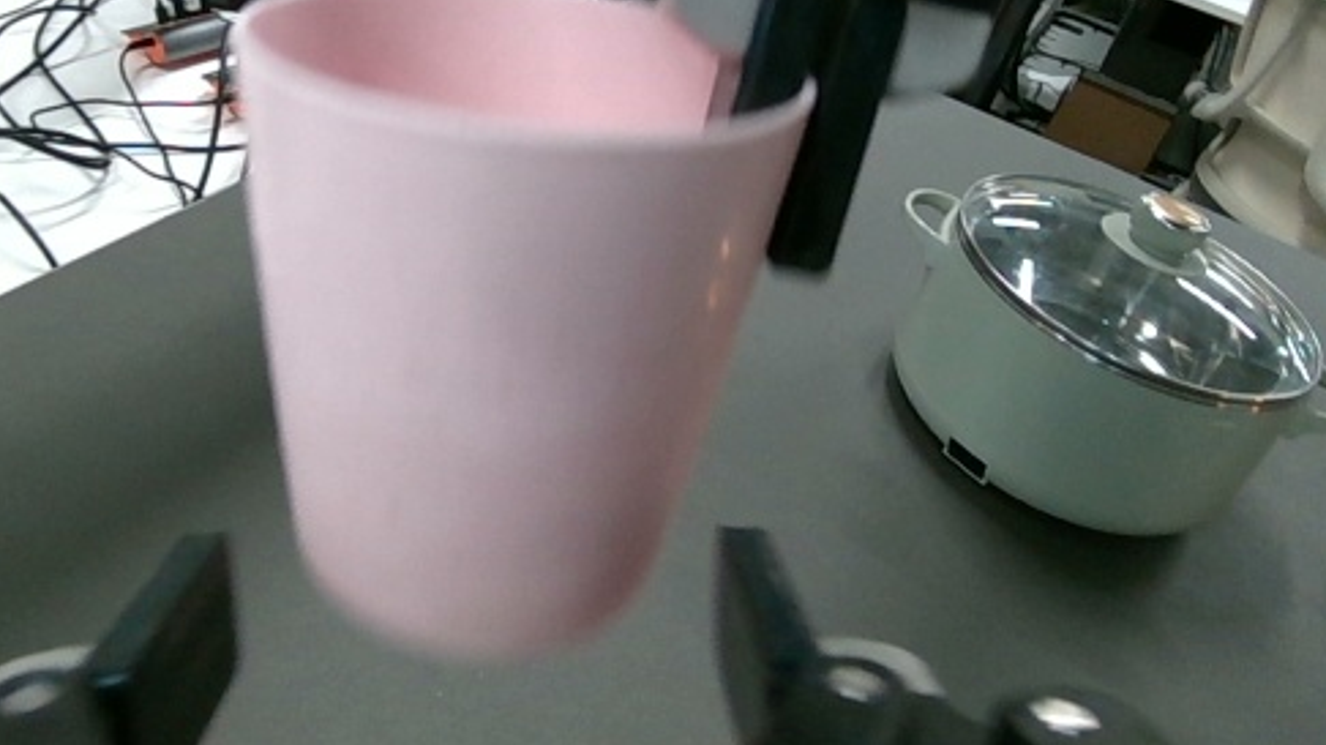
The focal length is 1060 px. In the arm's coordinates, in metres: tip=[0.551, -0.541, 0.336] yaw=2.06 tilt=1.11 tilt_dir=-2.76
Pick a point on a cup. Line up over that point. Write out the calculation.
Cup: pixel (495, 342)
Where the gripper would land: (477, 615)
Offset right in the image ≈ -0.007 m
Offset up in the image ≈ 0.000 m
Image right, in the arm's axes = (cos(yaw), sin(yaw)) = (cos(2.06), sin(2.06)) = (-0.470, 0.883)
Image up, in the arm's axes = (-sin(yaw), cos(yaw)) = (-0.883, -0.470)
Move = offset right × image right + offset up × image up = -0.007 × (-0.470, 0.883) + 0.000 × (-0.883, -0.470) = (0.003, -0.006) m
New position = tip + move = (0.551, -0.541) + (0.003, -0.006) = (0.554, -0.547) m
Distance to move = √(0.003² + (-0.006)²) = 0.007 m
Lined up already (within 0.02 m)? 0.007 < 0.02, so yes
